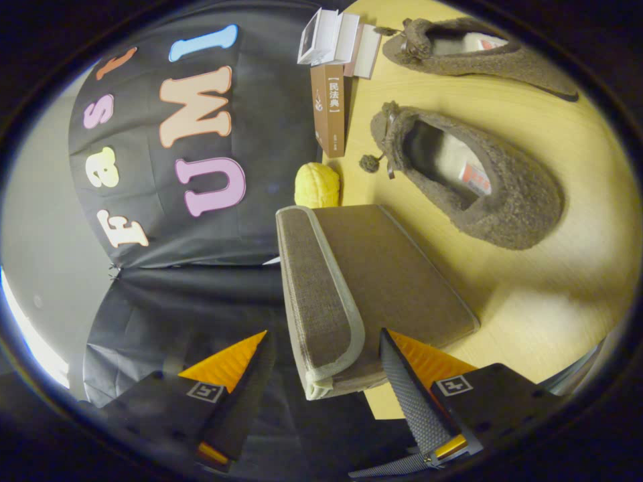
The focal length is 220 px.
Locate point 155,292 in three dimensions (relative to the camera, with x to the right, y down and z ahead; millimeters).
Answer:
(-851, 290, 859)

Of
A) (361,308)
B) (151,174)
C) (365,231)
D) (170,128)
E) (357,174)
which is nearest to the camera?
(361,308)

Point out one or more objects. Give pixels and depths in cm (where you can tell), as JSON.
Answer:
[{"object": "yellow ball", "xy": [317, 185], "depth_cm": 52.8}, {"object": "worktop", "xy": [536, 301]}, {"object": "closed storage box", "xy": [362, 281], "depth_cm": 20.1}]

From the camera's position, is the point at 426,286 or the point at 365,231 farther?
the point at 365,231

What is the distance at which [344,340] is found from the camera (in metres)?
0.141

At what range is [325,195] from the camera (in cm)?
54.1

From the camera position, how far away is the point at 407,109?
0.149 m

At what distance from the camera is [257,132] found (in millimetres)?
758

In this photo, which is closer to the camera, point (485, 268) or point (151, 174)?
point (485, 268)

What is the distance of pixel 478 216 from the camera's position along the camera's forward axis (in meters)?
0.101

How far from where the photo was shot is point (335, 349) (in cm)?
13.5

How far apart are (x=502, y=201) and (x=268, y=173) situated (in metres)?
0.931

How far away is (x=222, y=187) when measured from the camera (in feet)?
2.957

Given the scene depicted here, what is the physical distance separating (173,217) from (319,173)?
87.4 cm

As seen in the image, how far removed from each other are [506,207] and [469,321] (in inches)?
5.69

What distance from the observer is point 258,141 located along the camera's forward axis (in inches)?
31.04

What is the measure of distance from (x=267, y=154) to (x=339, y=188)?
17.47 inches

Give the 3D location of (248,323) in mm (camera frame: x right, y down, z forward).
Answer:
(-301, 378, 801)
